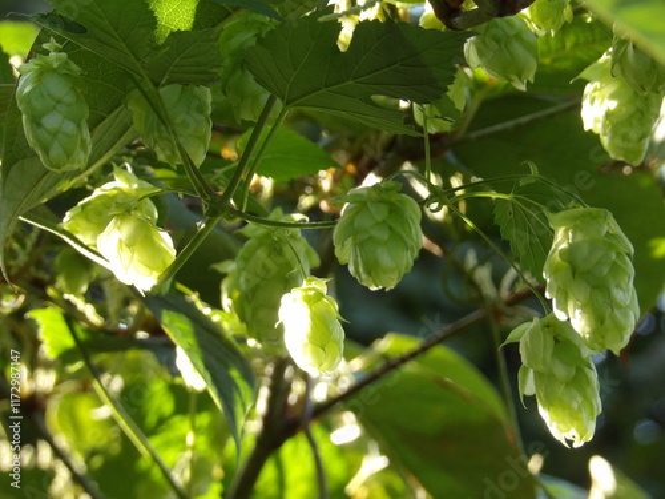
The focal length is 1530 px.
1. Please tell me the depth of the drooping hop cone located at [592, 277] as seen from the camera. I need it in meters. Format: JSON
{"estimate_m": 0.420}
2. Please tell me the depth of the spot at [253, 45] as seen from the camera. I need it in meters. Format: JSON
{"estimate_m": 0.441}
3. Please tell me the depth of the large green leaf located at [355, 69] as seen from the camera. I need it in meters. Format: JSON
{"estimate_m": 0.444}
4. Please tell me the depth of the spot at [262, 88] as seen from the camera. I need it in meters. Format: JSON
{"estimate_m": 0.460}
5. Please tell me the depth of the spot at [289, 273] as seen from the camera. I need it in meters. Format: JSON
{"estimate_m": 0.498}
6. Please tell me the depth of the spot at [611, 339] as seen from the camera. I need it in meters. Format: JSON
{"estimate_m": 0.421}
